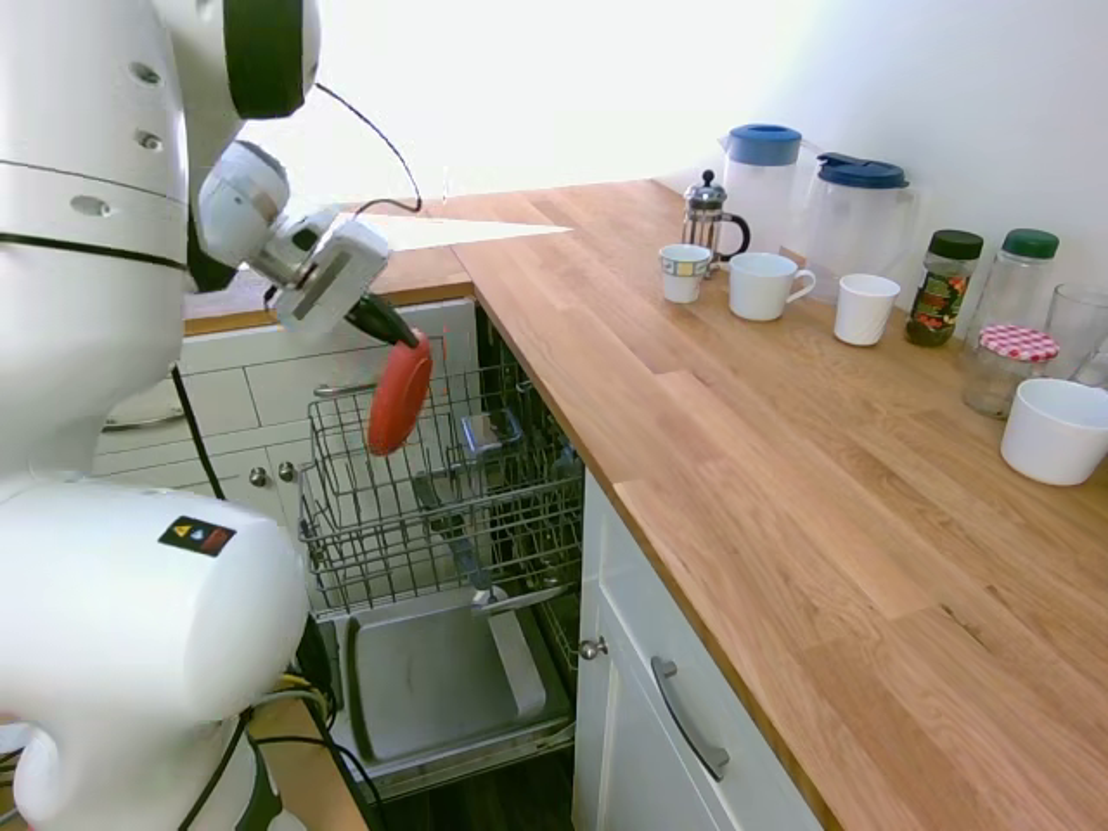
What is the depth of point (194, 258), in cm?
67.7
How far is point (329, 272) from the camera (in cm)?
85.7
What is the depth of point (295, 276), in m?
0.85
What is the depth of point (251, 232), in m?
0.73
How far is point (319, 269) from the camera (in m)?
0.85
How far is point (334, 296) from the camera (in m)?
0.88
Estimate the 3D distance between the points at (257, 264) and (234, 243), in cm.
11.5
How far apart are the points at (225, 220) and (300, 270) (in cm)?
14.3
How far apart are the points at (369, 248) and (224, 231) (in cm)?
16.8
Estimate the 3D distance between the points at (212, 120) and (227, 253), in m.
0.20
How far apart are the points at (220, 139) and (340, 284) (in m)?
0.31
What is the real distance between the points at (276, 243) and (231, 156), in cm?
12.2
